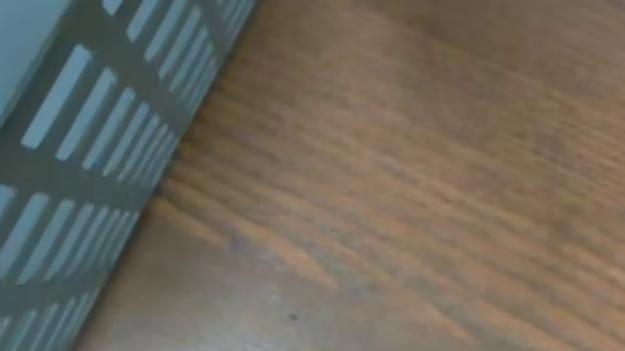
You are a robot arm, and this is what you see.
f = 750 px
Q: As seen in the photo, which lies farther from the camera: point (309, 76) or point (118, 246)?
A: Point (309, 76)
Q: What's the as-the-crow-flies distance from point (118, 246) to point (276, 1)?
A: 152 millimeters
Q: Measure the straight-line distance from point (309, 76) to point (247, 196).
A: 70 millimeters
